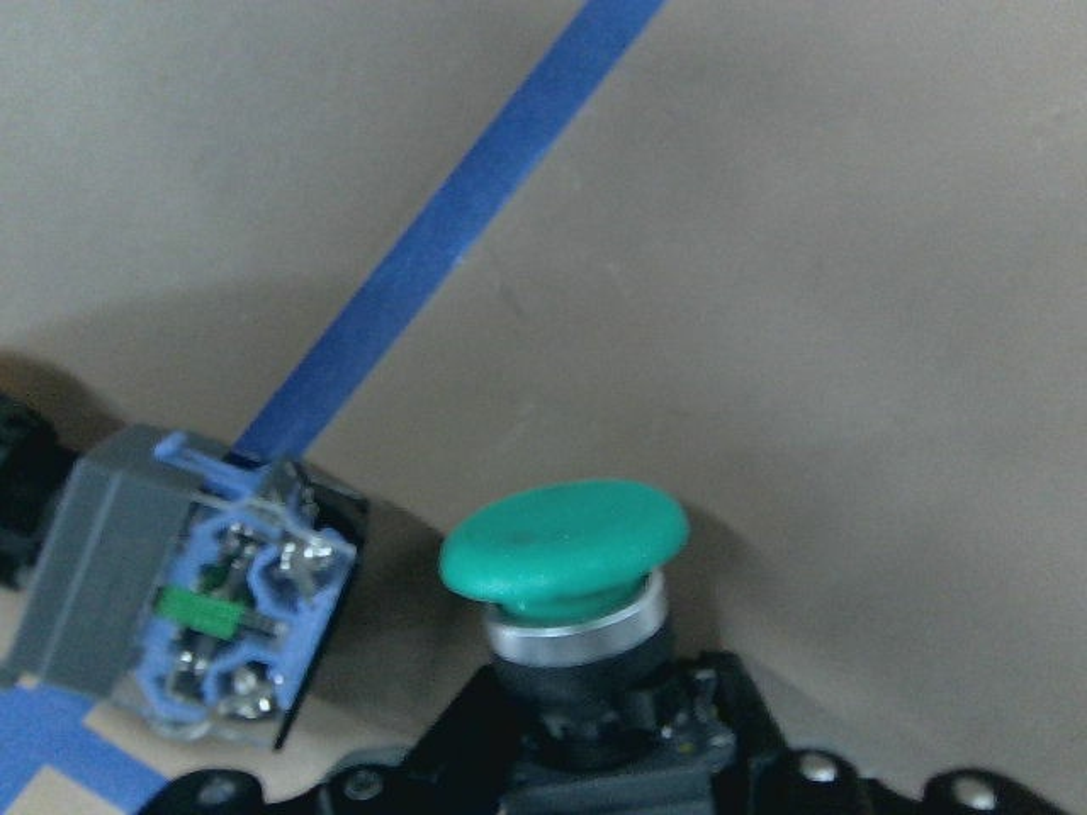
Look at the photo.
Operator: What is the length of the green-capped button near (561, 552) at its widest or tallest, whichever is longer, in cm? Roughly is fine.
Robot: around 4 centimeters
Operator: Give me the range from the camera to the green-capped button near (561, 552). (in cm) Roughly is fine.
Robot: around 12 centimeters
